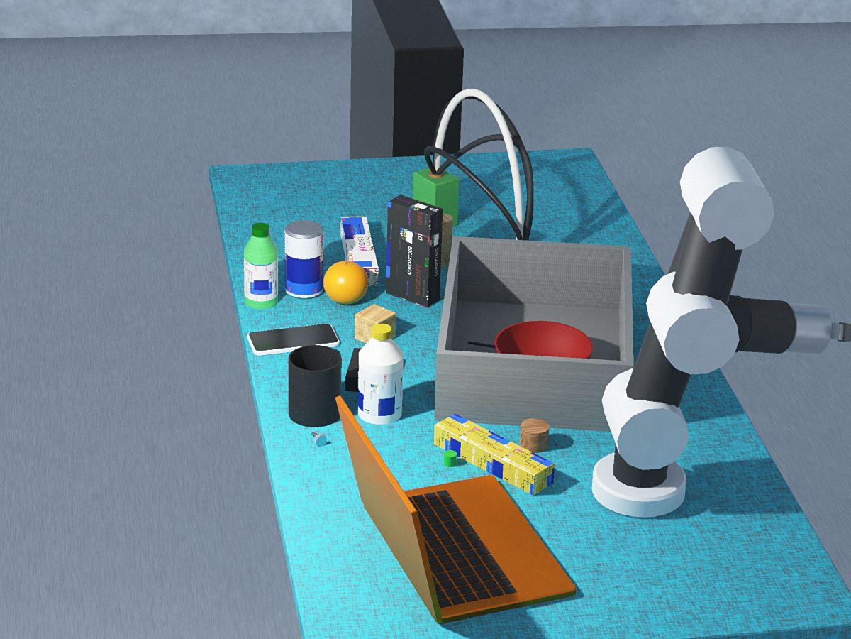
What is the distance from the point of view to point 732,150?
2.939 m

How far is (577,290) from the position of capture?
3612mm

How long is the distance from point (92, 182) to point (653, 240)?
1519 mm

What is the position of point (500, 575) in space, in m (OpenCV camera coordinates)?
(0.103, 0.352, 2.928)

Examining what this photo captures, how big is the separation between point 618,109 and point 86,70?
160.9 cm

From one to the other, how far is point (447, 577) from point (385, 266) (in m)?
0.947

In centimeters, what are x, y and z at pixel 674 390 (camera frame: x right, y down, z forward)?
(35.3, 10.1, 301.6)

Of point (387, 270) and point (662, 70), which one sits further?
point (662, 70)

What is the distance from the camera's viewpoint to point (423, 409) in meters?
3.331

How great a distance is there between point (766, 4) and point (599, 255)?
3556mm

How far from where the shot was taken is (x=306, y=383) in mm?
3239

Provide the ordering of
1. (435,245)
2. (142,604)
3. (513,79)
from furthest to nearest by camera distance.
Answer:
(513,79)
(142,604)
(435,245)

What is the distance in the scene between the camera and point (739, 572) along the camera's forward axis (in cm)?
297.1

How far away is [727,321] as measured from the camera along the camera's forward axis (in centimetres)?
287.2

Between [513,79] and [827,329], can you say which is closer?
[827,329]

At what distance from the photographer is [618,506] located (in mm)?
3081

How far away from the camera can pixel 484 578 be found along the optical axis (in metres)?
2.921
